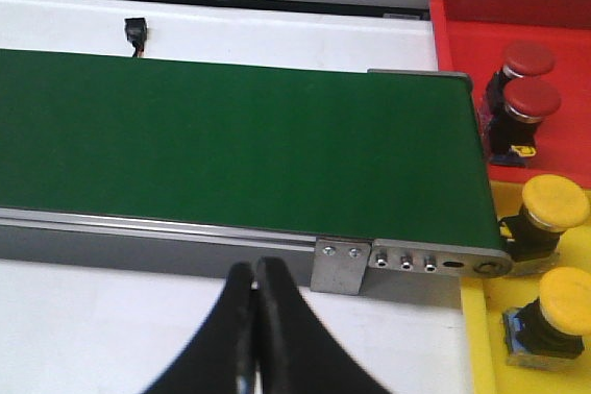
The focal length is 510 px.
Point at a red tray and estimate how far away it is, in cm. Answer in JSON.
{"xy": [478, 19], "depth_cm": 53.4}
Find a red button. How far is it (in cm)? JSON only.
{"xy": [530, 58], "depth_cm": 38.7}
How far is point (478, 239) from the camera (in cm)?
30.1
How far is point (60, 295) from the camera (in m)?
0.359
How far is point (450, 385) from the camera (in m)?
0.316
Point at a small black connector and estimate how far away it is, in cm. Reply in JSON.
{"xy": [136, 26], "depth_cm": 52.3}
